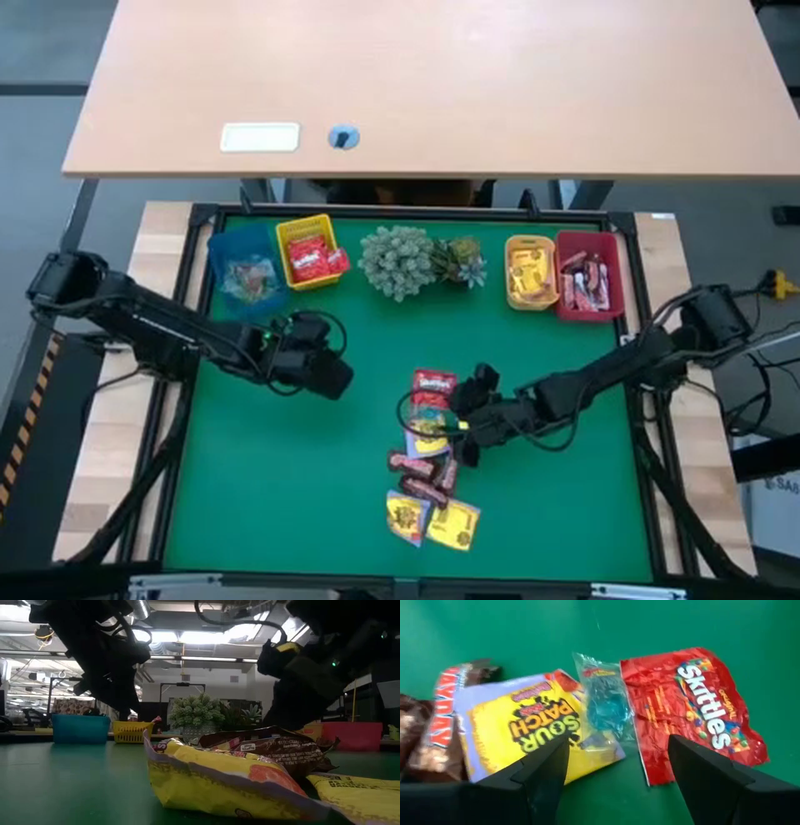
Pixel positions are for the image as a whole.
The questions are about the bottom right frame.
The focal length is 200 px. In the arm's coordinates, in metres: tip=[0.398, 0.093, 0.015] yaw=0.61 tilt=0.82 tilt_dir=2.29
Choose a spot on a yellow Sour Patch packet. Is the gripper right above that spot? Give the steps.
Yellow Sour Patch packet: pixel (528, 727)
Where the gripper would land: (619, 751)
Offset right in the picture ≈ -0.051 m
Offset up in the picture ≈ 0.012 m
Picture right, in the arm's axes = (cos(yaw), sin(yaw)) = (cos(0.61), sin(0.61)) = (0.820, 0.573)
Picture up, in the arm's axes = (-sin(yaw), cos(yaw)) = (-0.573, 0.820)
Move = offset right · picture right + offset up · picture up = -0.051 · (0.820, 0.573) + 0.012 · (-0.573, 0.820) = (-0.049, -0.019) m
Target = tip + move = (0.398, 0.093) + (-0.049, -0.019) = (0.349, 0.074) m
Length of the move = √((-0.049)² + (-0.019)²) = 0.053 m
Lined up (within 0.02 m)? 0.053 ≥ 0.02, so no
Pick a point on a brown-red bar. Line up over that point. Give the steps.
Brown-red bar: pixel (440, 725)
Where the gripper would land: (619, 751)
Offset right in the picture ≈ -0.103 m
Offset up in the picture ≈ 0.013 m
Picture right, in the arm's axes = (cos(yaw), sin(yaw)) = (cos(0.61), sin(0.61)) = (0.820, 0.573)
Picture up, in the arm's axes = (-sin(yaw), cos(yaw)) = (-0.573, 0.820)
Move = offset right · picture right + offset up · picture up = -0.103 · (0.820, 0.573) + 0.013 · (-0.573, 0.820) = (-0.092, -0.048) m
Target = tip + move = (0.398, 0.093) + (-0.092, -0.048) = (0.306, 0.045) m
Length of the move = √((-0.092)² + (-0.048)²) = 0.104 m
Lined up before the move (within 0.02 m)? 0.104 ≥ 0.02, so no
